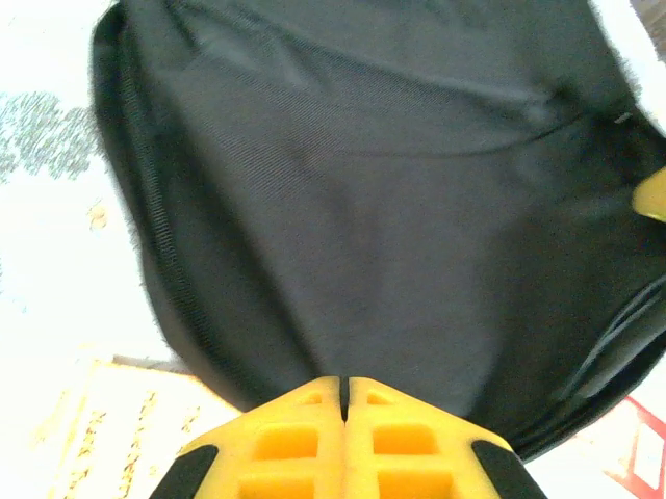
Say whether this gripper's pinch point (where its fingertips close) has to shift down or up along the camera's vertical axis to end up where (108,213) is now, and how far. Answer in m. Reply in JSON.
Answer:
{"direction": "up", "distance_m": 0.059}

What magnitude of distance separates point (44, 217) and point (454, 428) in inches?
11.33

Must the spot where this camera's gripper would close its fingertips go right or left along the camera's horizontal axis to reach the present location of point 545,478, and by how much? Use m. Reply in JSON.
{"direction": "right", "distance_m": 0.161}

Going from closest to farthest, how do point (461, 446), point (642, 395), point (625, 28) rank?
point (461, 446), point (642, 395), point (625, 28)

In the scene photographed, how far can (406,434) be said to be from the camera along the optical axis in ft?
0.237

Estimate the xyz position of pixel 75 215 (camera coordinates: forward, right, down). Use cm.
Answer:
(26.5, -17.2, -2.3)

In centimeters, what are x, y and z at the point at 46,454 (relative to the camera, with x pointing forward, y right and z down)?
(22.6, -16.3, 11.5)

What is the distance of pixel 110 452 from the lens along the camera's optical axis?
0.741 ft

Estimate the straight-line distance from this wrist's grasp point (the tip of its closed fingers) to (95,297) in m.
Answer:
0.224

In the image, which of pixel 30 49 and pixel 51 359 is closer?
pixel 51 359

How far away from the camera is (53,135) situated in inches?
10.82

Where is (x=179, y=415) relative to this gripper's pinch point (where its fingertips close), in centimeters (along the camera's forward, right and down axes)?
(14.9, -9.7, 6.5)

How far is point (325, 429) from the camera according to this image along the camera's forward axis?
0.228ft

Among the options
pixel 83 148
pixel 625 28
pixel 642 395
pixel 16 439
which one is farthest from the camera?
pixel 625 28

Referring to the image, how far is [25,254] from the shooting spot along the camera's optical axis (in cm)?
25.0

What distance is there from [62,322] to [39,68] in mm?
183

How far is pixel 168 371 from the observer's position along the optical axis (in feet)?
0.832

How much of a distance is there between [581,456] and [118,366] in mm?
355

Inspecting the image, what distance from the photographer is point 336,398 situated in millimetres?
80

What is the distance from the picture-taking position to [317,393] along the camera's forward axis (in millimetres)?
83

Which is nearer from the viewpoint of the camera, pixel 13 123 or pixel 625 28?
pixel 13 123

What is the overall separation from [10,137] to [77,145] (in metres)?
0.039

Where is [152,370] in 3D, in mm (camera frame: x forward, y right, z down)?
(252, -115, 75)

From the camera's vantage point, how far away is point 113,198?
0.276 metres

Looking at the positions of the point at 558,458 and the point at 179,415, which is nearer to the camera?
the point at 179,415

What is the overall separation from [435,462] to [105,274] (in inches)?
10.24

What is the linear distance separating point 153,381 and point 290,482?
222mm
